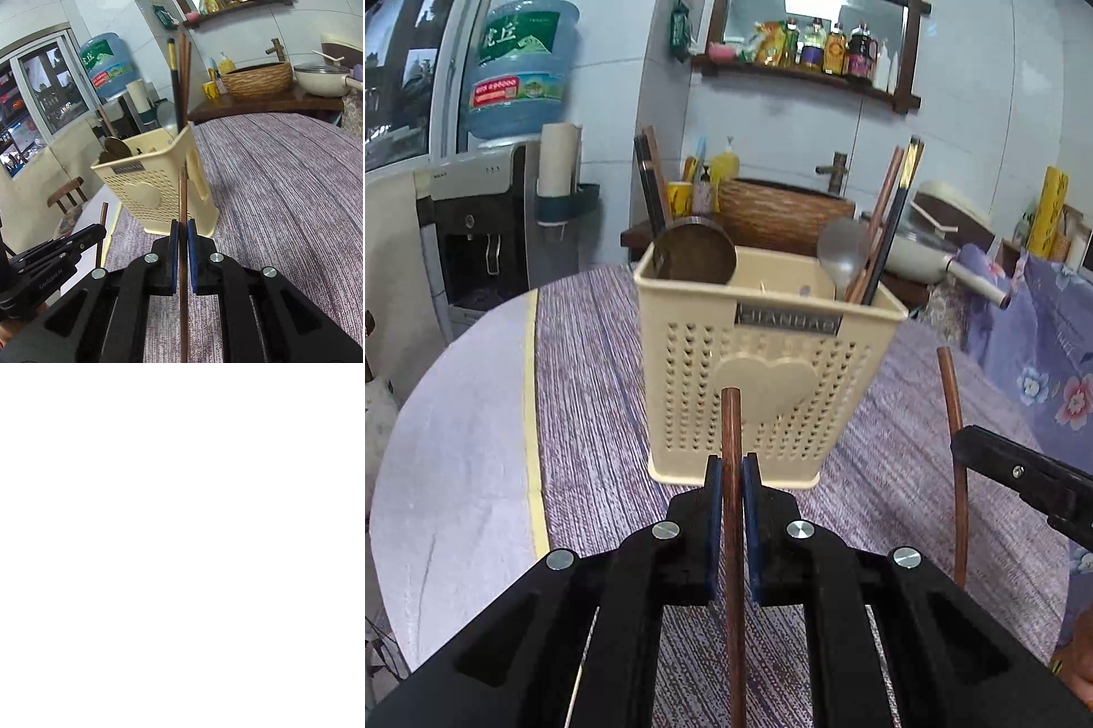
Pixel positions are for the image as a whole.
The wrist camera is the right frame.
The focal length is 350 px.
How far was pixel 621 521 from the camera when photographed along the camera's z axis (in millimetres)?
205

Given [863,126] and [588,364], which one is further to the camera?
[863,126]

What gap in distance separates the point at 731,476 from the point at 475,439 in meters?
0.249

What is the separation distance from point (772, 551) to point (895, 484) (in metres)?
0.237

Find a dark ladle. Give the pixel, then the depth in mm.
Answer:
[694,252], 176 mm

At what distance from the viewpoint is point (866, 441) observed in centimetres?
29.8

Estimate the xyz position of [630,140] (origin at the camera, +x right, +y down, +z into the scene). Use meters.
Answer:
(-0.247, -0.565, 0.707)

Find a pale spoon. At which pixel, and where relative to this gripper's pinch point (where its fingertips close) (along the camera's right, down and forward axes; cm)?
[841,249], offset (6.9, -11.1, 7.0)

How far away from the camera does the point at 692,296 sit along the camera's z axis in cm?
15.2

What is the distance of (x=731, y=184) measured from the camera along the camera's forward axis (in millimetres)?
779

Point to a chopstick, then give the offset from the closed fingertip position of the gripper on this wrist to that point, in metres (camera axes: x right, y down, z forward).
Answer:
[733,426], offset (0.001, -0.015, 0.004)

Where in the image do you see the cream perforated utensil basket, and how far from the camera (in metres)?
(771,370), 0.178 metres

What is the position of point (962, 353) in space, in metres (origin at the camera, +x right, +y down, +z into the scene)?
(0.397, -0.020, 0.487)

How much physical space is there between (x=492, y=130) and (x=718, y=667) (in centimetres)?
97.3

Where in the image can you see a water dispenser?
(501, 224)

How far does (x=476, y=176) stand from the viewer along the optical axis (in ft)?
1.669

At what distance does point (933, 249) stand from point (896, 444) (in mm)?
603

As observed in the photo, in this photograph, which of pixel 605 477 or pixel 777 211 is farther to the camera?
pixel 777 211

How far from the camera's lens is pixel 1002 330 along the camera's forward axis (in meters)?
0.667

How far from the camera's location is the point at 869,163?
963 mm

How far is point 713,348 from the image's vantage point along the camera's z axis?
170 millimetres

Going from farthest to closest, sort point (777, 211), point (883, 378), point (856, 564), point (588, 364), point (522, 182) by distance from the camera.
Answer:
1. point (777, 211)
2. point (522, 182)
3. point (883, 378)
4. point (588, 364)
5. point (856, 564)
